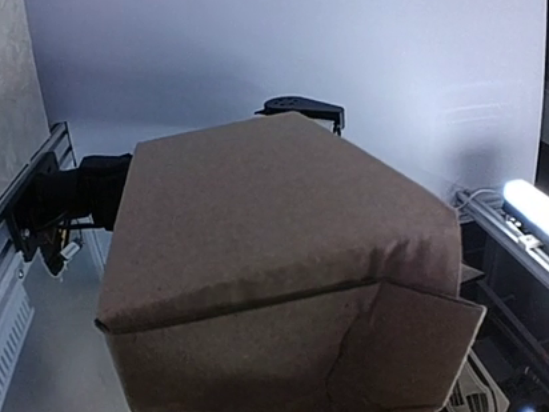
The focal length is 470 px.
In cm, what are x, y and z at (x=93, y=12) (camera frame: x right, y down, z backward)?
(-27.4, -29.4, -63.9)

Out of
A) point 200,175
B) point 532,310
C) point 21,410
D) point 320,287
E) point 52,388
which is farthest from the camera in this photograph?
point 532,310

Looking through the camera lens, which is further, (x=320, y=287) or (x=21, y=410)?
(x=21, y=410)

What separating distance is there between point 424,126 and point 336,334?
816mm

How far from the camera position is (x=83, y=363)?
1.993ft

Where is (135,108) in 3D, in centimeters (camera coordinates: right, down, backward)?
(-22.2, -15.5, -71.8)

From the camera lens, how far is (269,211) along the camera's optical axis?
0.086 m

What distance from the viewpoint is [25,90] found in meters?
0.549

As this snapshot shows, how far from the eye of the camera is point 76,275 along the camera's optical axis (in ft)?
2.179

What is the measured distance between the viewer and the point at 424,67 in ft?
2.558

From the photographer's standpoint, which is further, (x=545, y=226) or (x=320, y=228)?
(x=545, y=226)

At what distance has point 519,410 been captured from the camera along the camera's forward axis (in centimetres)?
299.8

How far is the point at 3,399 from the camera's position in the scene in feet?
1.163

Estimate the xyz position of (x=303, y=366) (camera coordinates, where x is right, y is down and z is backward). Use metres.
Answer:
(0.005, 0.026, -0.075)

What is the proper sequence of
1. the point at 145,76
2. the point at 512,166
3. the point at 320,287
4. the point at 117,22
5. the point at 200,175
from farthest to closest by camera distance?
the point at 512,166 > the point at 145,76 > the point at 117,22 > the point at 200,175 > the point at 320,287

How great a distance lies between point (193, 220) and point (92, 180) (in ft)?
1.575

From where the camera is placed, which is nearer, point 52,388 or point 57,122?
point 52,388

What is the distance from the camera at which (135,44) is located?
0.674m

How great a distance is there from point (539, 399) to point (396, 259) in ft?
11.899

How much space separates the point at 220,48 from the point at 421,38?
346mm

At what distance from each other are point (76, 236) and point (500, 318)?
3.444 m

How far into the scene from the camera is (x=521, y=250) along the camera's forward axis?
2.331 feet
